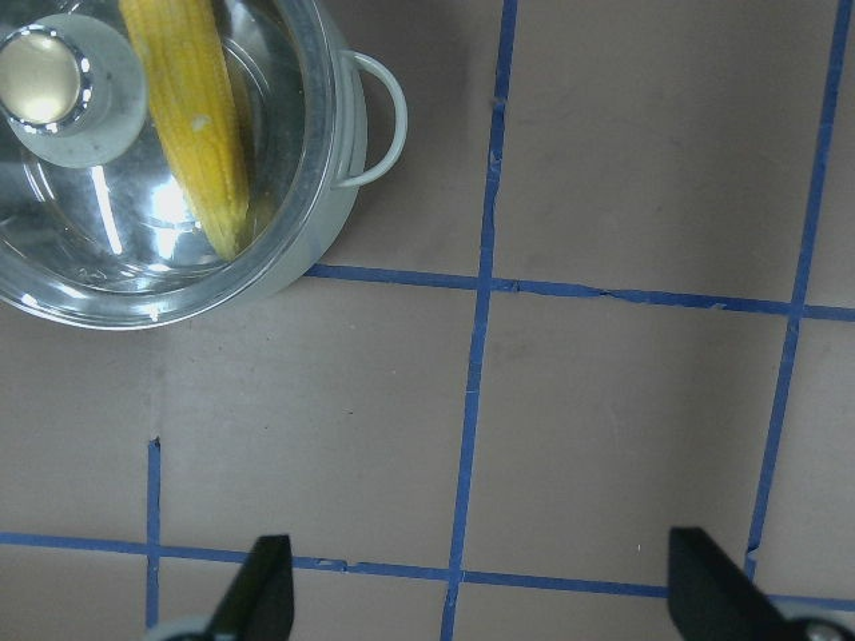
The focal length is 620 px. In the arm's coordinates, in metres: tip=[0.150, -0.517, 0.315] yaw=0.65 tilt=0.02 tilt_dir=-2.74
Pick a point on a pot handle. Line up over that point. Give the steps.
Pot handle: at (366, 63)
Going straight down, the gripper lands at: (455, 360)
Gap right in the picture ≈ -0.047 m
Gap up in the picture ≈ 0.180 m
Picture right, in the arm's axes = (cos(yaw), sin(yaw)) = (cos(0.65), sin(0.65)) = (0.796, 0.605)
Picture up, in the arm's axes = (-sin(yaw), cos(yaw)) = (-0.605, 0.796)
Move = gap right × picture right + gap up × picture up = -0.047 × (0.796, 0.605) + 0.180 × (-0.605, 0.796) = (-0.146, 0.115) m
New position = tip + move = (0.150, -0.517) + (-0.146, 0.115) = (0.004, -0.402) m
Distance to move = √((-0.146)² + 0.115²) = 0.186 m
Lined up before the move (within 0.02 m)? 0.186 ≥ 0.02, so no
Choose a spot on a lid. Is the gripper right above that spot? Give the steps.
Lid: at (108, 241)
Going straight down, the gripper lands at: (455, 360)
Gap right in the picture ≈ -0.216 m
Gap up in the picture ≈ 0.091 m
Picture right, in the arm's axes = (cos(yaw), sin(yaw)) = (cos(0.65), sin(0.65)) = (0.796, 0.605)
Picture up, in the arm's axes = (-sin(yaw), cos(yaw)) = (-0.605, 0.796)
Move = gap right × picture right + gap up × picture up = -0.216 × (0.796, 0.605) + 0.091 × (-0.605, 0.796) = (-0.227, -0.058) m
New position = tip + move = (0.150, -0.517) + (-0.227, -0.058) = (-0.077, -0.575) m
Distance to move = √((-0.227)² + (-0.058)²) = 0.234 m
Lined up (within 0.02 m)? 0.234 ≥ 0.02, so no
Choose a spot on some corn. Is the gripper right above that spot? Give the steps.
Corn: at (174, 32)
Going straight down, the gripper lands at: (455, 360)
Gap right in the picture ≈ -0.160 m
Gap up in the picture ≈ 0.209 m
Picture right, in the arm's axes = (cos(yaw), sin(yaw)) = (cos(0.65), sin(0.65)) = (0.796, 0.605)
Picture up, in the arm's axes = (-sin(yaw), cos(yaw)) = (-0.605, 0.796)
Move = gap right × picture right + gap up × picture up = -0.160 × (0.796, 0.605) + 0.209 × (-0.605, 0.796) = (-0.254, 0.070) m
New position = tip + move = (0.150, -0.517) + (-0.254, 0.070) = (-0.104, -0.447) m
Distance to move = √((-0.254)² + 0.070²) = 0.263 m
Lined up (within 0.02 m)? 0.263 ≥ 0.02, so no
